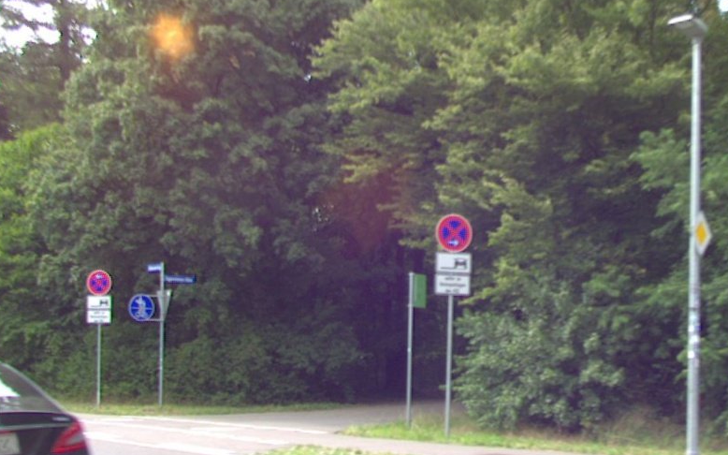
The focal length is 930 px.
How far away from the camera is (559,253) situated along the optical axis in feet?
53.9

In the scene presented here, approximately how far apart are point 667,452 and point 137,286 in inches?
719

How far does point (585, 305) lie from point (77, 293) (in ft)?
55.4

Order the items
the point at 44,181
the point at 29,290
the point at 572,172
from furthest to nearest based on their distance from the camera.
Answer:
the point at 29,290 → the point at 44,181 → the point at 572,172

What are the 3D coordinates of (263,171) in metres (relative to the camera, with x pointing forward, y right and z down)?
(23.58, -2.42, -1.30)

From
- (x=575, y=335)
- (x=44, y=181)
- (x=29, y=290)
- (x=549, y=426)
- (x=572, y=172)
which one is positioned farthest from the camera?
(x=29, y=290)

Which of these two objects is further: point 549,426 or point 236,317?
point 236,317

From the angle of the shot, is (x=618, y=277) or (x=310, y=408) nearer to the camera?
(x=618, y=277)

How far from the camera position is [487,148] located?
17916 mm

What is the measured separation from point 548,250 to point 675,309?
239cm

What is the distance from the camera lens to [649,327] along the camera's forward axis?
1480 cm

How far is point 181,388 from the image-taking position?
25898 mm

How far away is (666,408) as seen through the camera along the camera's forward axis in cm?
1507

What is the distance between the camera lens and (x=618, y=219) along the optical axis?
19.6 m

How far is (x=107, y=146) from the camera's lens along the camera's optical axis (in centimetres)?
2531

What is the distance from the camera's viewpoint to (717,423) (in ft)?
45.3

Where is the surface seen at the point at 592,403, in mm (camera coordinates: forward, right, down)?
(14336, 3622, 2686)

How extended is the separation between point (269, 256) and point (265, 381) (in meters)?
4.00

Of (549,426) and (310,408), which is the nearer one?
(549,426)

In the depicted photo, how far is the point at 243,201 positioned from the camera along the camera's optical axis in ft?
81.3

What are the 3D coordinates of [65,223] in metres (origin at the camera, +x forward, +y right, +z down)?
(25.29, -7.73, -0.05)

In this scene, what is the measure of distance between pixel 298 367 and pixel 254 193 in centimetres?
489

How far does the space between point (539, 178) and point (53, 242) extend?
14235 millimetres
